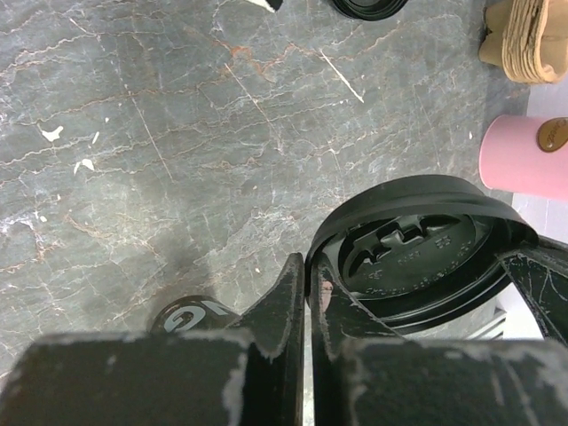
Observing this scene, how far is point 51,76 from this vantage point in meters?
0.231

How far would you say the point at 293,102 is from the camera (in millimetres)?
323

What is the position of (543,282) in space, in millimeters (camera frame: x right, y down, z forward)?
(97, 26, 136)

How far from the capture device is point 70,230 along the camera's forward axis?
0.838ft

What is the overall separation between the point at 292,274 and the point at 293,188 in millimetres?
229

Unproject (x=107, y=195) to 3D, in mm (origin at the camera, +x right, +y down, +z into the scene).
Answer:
(-116, -11, 262)

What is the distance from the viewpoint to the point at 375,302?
178mm

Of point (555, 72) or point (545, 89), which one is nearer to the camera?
point (555, 72)

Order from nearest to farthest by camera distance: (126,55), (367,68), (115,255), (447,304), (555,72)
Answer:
1. (447,304)
2. (126,55)
3. (115,255)
4. (367,68)
5. (555,72)

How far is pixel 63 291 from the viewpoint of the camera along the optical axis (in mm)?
262

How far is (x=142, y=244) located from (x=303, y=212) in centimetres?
14.3

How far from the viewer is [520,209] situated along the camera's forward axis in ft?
2.005

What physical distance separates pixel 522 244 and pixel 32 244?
0.878 ft

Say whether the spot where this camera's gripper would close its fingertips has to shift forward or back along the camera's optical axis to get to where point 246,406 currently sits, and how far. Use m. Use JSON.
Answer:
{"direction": "back", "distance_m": 0.112}

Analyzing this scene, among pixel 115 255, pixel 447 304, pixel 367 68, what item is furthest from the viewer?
pixel 367 68

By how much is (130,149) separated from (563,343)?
0.260 metres

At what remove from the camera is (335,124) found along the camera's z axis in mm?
353

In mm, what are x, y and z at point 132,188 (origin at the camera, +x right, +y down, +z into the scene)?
(-103, -17, 270)

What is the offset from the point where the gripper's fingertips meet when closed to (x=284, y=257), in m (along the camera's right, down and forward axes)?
(-0.009, 0.022, 0.208)

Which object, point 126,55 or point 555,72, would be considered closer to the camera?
point 126,55

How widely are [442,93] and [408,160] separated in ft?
0.293

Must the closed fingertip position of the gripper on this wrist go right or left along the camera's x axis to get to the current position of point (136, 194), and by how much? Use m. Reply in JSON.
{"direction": "left", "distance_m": 0.111}

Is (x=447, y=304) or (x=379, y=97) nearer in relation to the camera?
(x=447, y=304)

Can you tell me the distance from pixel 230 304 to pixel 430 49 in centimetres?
33.3

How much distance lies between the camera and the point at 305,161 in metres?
0.344

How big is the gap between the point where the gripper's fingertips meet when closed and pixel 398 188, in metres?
0.046

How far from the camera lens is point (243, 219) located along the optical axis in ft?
1.062
